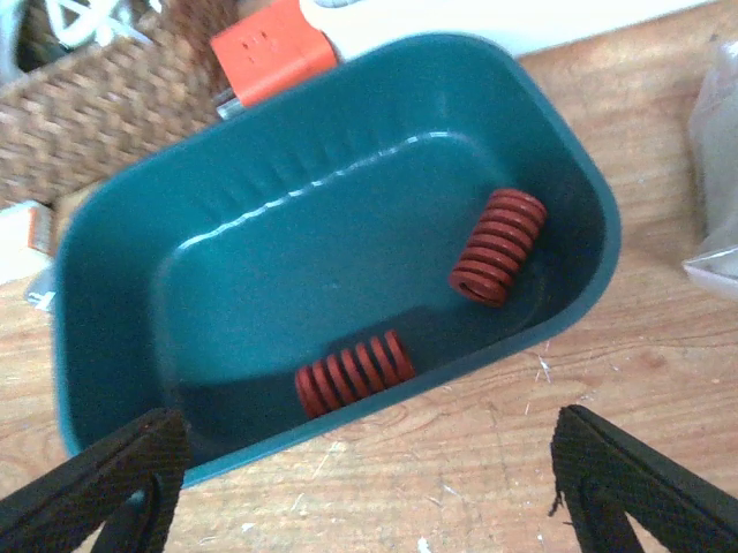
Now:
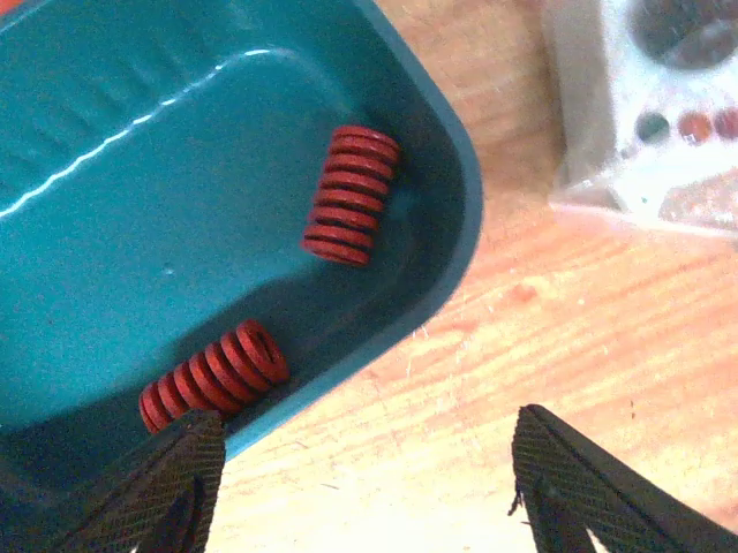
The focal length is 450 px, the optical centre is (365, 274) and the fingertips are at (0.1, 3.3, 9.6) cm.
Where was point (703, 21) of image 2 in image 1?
out of view
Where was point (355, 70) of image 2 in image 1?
[518, 152]
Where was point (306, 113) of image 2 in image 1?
[468, 184]
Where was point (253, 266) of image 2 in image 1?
[402, 294]
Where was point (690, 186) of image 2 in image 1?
out of view
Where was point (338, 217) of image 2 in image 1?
[485, 255]
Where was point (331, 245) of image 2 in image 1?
[476, 276]
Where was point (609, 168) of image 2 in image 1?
out of view
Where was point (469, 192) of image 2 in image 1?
[608, 239]
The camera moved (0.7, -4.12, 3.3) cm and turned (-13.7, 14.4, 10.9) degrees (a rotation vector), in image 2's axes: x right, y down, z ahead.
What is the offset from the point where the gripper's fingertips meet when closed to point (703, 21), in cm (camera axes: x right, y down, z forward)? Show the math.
In image 1: out of view, so can't triangulate
Estimated depth ≈ 15.5 cm
Right of the camera ≈ 11.8 cm
Down from the camera ≈ -8.8 cm
From the fingertips = (right, down, depth) - fingertips = (11.8, -8.8, 15.5) - (0.1, 3.3, 9.6) = (11.7, -12.1, 5.9) cm
Between the fingers? no
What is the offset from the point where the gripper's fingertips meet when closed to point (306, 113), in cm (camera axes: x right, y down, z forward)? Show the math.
In image 1: (468, 184)
Lens distortion: small
Corrected for the turn = (468, 184) rotated by (13.7, -14.4, -10.9) degrees = (326, 59)
Shift in y = 59 - 113 = -54 px
Pixels from centre = 59 - 274 = -215 px
Depth = (focal length × move down - pixels from centre × move ahead) / shift = (450 × (-4.12) - (-215) × 3.3) / (-54) = (-1854 - (-709.5)) / (-54) = -1144.5 / (-54) = 21.2 cm
Right of the camera = (x - centre x) × depth / focal length = (306 - 365) × 21.2 / 450 = -2.8 cm
Down from the camera = (y - centre y) × depth / focal length = (113 - 274) × 21.2 / 450 = -7.6 cm
From the fingertips = (right, down, depth) - fingertips = (-2.8, -7.6, 21.2) - (0.1, 3.3, 9.6) = (-2.9, -10.9, 11.6) cm
Between the fingers? no
